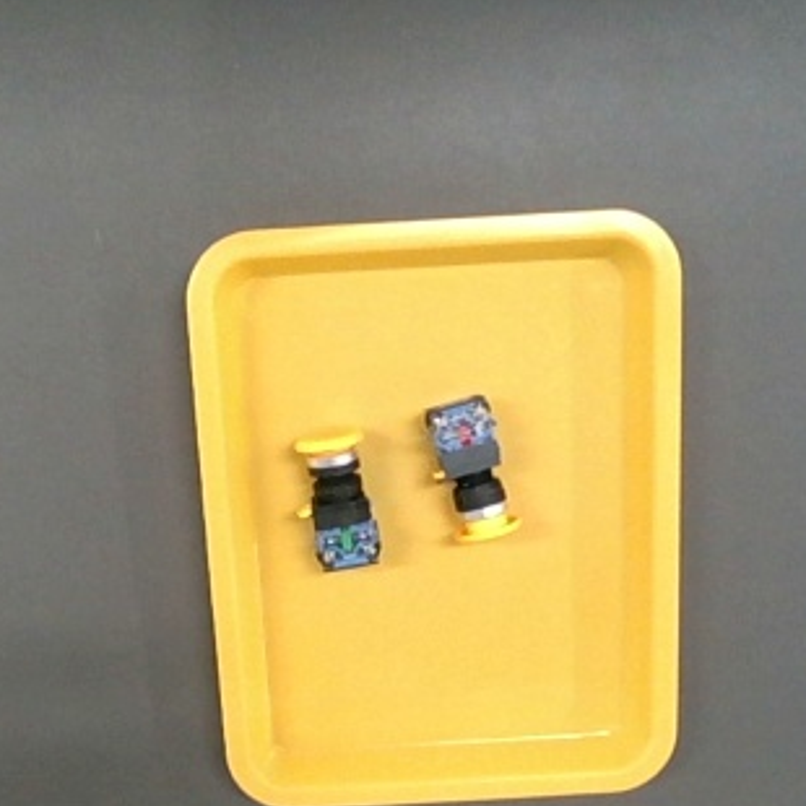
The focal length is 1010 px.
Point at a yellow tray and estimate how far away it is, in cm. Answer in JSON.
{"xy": [490, 669], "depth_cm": 60.8}
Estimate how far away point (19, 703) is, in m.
0.620
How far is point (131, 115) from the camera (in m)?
0.551
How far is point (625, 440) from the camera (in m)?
0.579
